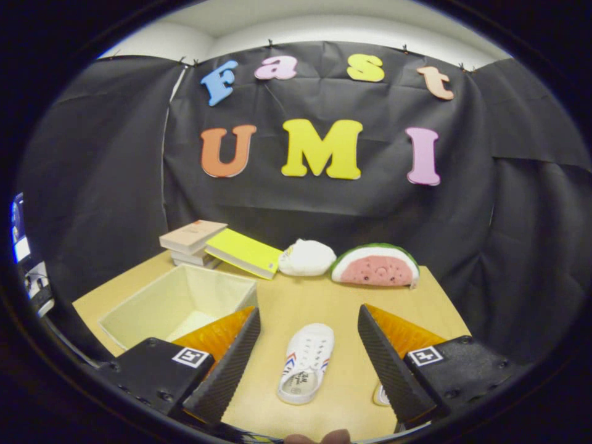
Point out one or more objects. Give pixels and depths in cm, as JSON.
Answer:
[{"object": "watermelon-slice plush", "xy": [377, 266], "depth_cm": 56.8}, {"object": "pale storage box", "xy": [181, 302], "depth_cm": 37.5}, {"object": "white plush", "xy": [308, 258], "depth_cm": 63.2}, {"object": "wooden table", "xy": [317, 302], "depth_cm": 50.0}, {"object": "yellow-green book", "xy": [243, 251], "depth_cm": 66.9}, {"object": "white shoe", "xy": [304, 363], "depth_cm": 26.0}]

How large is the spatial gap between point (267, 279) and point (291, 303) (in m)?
0.149

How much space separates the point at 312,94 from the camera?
77.5cm

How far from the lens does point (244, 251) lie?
0.673 m

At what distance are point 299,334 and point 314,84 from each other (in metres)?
1.132

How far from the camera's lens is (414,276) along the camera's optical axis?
54.1 centimetres

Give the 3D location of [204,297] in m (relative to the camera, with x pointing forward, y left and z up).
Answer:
(0.395, 0.216, -0.198)

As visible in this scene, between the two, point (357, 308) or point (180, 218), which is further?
point (180, 218)

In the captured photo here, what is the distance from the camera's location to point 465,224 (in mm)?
731

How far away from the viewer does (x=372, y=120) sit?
755 millimetres

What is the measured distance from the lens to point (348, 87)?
72.8 centimetres

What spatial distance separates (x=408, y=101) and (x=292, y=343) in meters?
1.162

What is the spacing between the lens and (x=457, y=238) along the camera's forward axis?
2.501ft

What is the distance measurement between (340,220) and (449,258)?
0.649 meters

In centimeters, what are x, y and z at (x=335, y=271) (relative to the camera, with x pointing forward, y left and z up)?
(61.4, -12.7, -18.4)

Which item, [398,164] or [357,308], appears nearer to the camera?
[357,308]

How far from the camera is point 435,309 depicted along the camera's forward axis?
407mm

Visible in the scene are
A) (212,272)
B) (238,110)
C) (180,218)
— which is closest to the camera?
(212,272)
